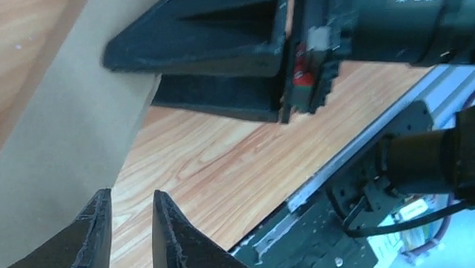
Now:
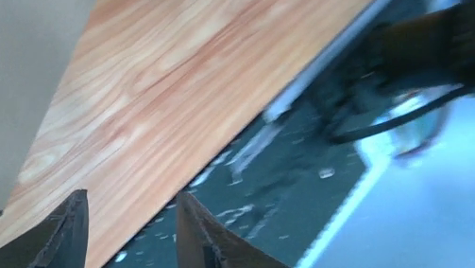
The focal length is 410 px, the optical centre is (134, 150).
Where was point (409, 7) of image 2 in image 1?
[414, 121]
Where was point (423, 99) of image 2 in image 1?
[428, 205]
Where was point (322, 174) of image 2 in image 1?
[337, 262]
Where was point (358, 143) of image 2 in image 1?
[369, 239]
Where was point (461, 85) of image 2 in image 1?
[461, 201]
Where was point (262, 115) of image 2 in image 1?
[287, 204]
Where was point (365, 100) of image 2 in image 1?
[376, 199]
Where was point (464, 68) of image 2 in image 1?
[461, 181]
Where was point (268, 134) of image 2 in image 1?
[290, 222]
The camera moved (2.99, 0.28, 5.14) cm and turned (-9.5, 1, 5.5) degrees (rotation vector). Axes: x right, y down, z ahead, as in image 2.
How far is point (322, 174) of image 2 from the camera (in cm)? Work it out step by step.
In image 1: (337, 262)
Lens distortion: small
With the camera's turn undone = (337, 262) rotated by (9.5, -1, -5.5) degrees = (329, 172)
Parallax in x = 329 − 322 = 7 px, too small to triangulate
Depth ≈ 34.1 cm
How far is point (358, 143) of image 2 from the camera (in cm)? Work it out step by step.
In image 1: (369, 239)
Lens distortion: small
With the camera's turn undone = (369, 239) rotated by (9.5, -1, -5.5) degrees = (360, 147)
Parallax in y = 147 − 143 = 4 px, too small to triangulate
Depth ≈ 36.5 cm
